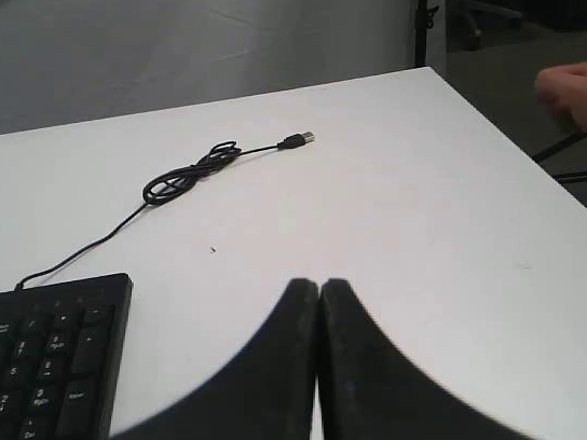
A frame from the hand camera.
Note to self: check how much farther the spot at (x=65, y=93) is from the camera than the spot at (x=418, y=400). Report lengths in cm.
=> about 99.2cm
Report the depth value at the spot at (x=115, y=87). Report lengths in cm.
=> about 108.1cm
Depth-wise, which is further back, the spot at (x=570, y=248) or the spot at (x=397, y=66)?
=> the spot at (x=397, y=66)
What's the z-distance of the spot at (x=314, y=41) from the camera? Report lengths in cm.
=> about 113.7cm
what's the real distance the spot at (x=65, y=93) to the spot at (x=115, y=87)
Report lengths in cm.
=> about 9.5cm
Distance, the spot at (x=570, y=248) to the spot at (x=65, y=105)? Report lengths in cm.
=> about 98.0cm
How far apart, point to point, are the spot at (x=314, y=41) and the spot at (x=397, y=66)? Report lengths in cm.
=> about 21.9cm
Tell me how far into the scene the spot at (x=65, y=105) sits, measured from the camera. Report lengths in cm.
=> about 107.3cm
